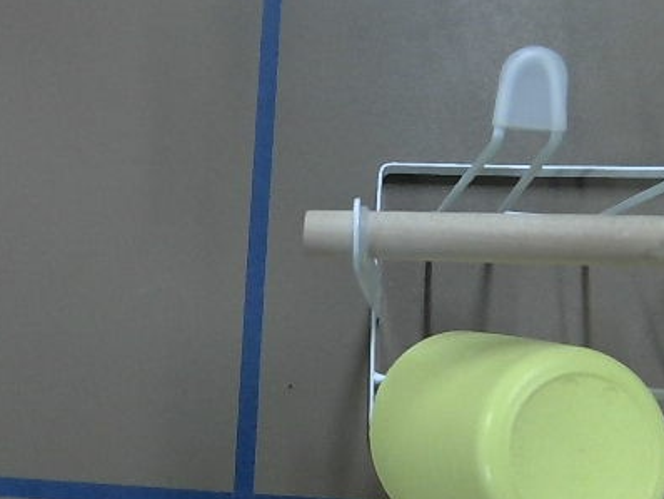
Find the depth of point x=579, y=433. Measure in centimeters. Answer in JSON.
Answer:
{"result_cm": 21.3}
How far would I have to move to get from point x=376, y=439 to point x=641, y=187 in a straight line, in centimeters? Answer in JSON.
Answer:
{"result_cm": 19.8}
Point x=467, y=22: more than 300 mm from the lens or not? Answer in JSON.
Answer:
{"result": true}
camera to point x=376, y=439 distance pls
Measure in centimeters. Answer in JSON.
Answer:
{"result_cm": 26.3}
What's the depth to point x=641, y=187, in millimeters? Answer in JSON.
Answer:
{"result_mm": 377}
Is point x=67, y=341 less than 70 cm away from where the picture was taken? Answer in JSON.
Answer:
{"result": true}
